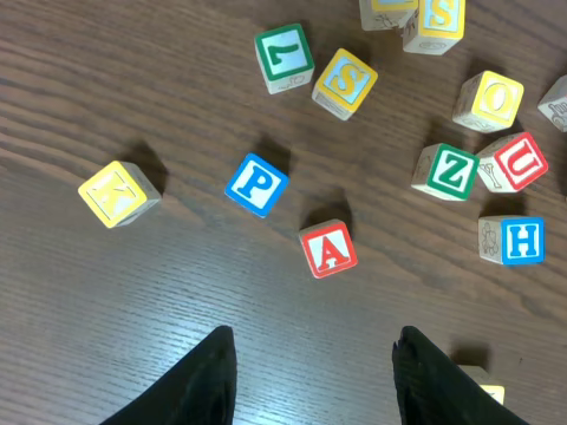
The sideways correction needed to align the end effector with the yellow-topped block at pixel (118, 194) is 0.12 m left.
Depth-wise, along the approach, the yellow-topped block at pixel (118, 194) lies in front of the fingers by 0.14 m.
